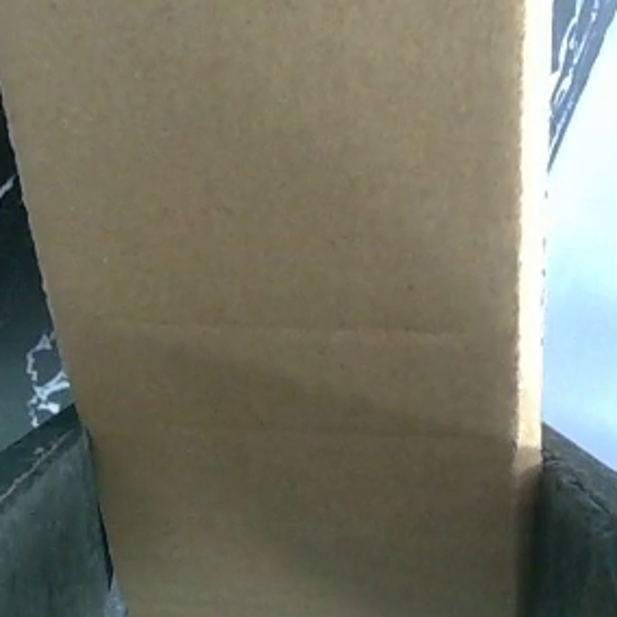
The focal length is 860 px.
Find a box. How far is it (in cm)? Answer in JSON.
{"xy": [270, 31], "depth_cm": 9.3}
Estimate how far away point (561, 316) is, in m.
0.785
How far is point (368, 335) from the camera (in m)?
0.105
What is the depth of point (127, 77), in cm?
9.8
